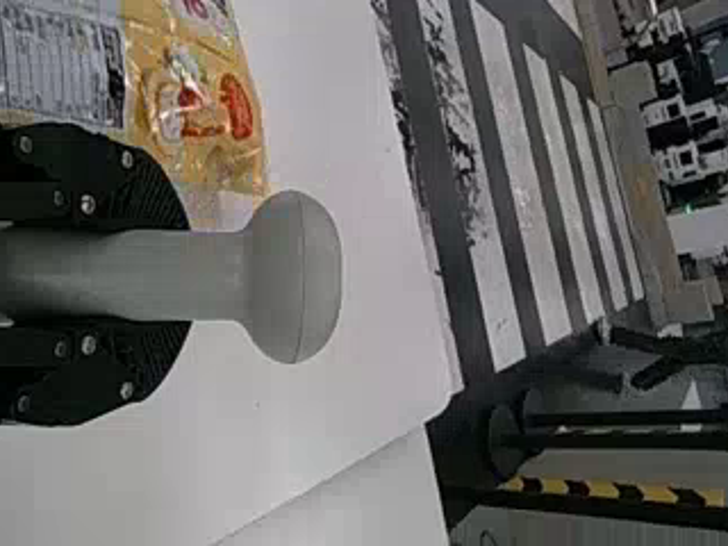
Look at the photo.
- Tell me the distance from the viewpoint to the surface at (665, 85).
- 774.1 centimeters
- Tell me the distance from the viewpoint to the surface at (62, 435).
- 26.4 centimeters
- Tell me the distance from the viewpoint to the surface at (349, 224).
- 49.3 centimeters
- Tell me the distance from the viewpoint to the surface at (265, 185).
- 36.6 centimeters
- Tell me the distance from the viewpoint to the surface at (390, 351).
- 50.5 centimeters
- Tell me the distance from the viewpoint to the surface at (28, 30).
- 22.7 centimeters
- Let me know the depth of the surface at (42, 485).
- 25.2 centimeters
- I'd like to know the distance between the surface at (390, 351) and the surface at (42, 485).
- 32.2 centimeters
